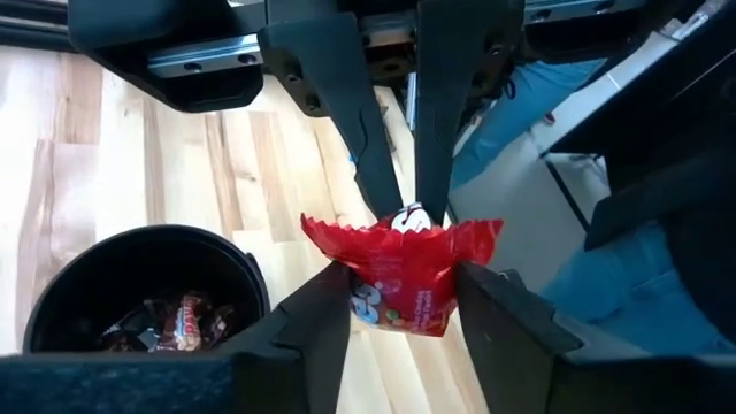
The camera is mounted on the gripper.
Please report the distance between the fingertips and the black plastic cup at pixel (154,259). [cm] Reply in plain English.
The black plastic cup at pixel (154,259) sits 28 centimetres from the gripper's fingertips.
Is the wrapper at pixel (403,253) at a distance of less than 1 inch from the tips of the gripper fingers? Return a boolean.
true
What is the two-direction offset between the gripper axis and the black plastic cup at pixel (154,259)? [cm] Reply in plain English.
The in-plane displacement from the gripper axis to the black plastic cup at pixel (154,259) amounts to 19 centimetres left and 9 centimetres down.
